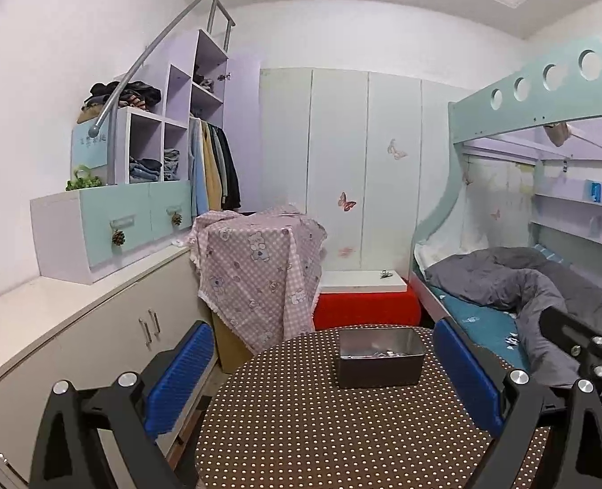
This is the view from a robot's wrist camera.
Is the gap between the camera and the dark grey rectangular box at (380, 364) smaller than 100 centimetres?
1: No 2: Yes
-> 2
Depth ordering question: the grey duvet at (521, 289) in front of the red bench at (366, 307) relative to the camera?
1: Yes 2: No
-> 1
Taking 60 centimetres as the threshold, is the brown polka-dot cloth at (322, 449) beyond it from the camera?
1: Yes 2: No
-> 2
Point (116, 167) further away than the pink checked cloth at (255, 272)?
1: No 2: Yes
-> 1
